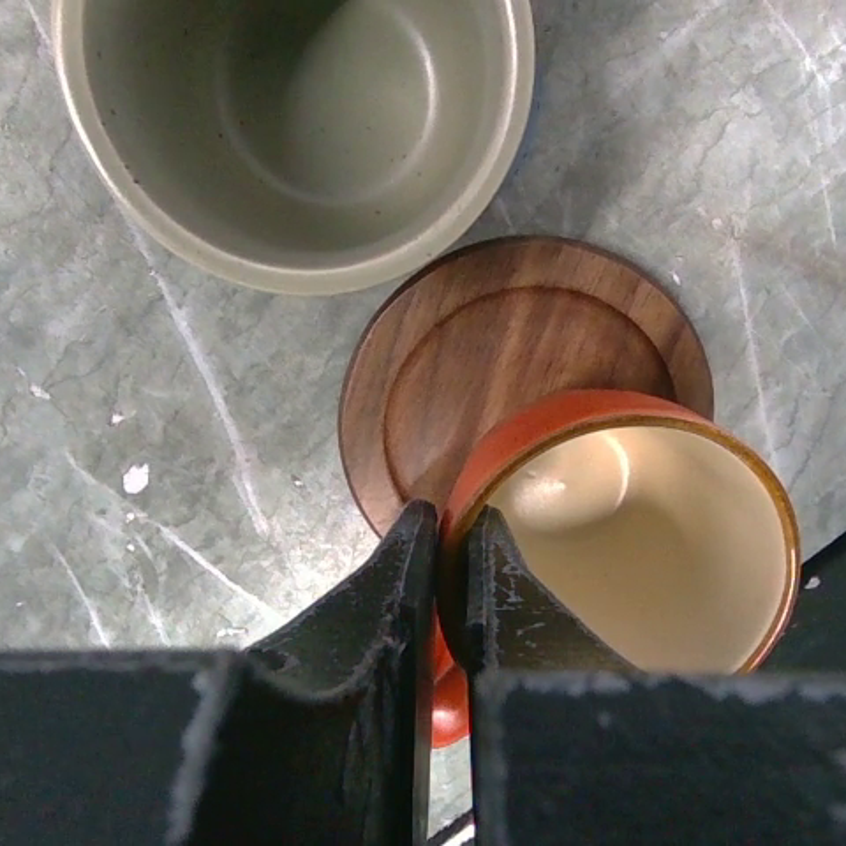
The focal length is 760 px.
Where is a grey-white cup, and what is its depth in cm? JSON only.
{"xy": [298, 124], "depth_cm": 15.2}
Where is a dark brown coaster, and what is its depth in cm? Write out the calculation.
Position in the image: (533, 318)
Endpoints: (339, 420), (672, 300)
Size in pixels = √((672 - 339)² + (420 - 300)²) = 354 px
Actual size ≈ 8.1 cm
Depth = focal length · actual size / size in pixels = 760 · 8.1 / 354 = 17.4 cm
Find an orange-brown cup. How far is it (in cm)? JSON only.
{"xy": [645, 510], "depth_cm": 17.1}
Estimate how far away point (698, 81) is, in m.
0.167
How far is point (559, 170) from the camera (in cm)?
17.0
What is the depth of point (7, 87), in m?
0.153
